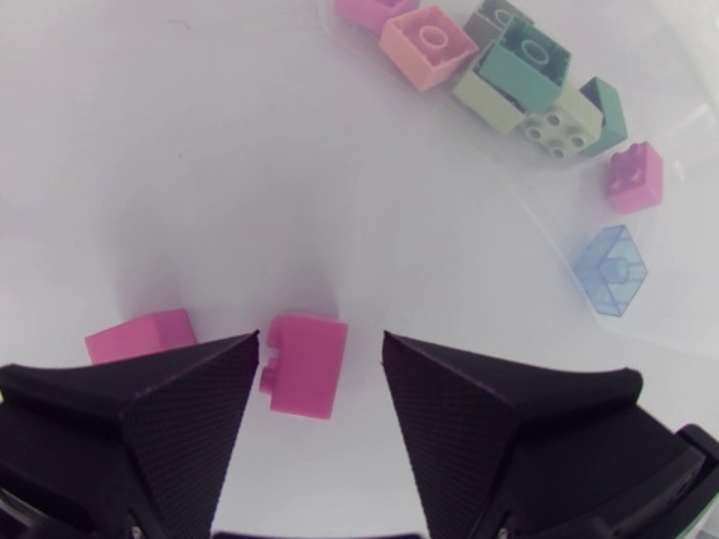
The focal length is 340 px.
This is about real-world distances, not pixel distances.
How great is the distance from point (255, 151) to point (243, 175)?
0.012 m

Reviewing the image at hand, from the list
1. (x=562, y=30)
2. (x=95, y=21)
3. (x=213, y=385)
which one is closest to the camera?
(x=213, y=385)

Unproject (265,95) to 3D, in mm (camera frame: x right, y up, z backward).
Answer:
(-40, 77, -132)

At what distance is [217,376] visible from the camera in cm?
8.2

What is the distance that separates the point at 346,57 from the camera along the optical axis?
13.9cm

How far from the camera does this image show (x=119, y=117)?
121 mm

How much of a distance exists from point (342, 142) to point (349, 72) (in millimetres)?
38

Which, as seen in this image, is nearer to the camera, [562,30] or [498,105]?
[498,105]

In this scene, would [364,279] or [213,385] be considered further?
[364,279]

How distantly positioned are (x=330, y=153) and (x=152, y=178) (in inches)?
3.08

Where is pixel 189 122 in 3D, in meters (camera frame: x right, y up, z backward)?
(-0.074, 0.065, -0.126)

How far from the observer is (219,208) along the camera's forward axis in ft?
0.416

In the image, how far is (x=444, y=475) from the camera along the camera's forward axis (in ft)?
0.245

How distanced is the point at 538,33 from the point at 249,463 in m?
0.220

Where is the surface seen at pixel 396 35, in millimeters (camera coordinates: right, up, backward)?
(18, 99, -119)

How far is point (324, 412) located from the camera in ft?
0.327

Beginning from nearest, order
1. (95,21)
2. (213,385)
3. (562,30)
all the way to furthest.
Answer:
(213,385)
(95,21)
(562,30)

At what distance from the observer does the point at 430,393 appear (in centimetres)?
8.5

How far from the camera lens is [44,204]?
0.368ft

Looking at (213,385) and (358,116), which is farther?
(358,116)

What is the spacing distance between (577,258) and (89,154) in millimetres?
249

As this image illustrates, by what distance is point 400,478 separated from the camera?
0.432 feet

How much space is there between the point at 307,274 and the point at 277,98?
79 mm
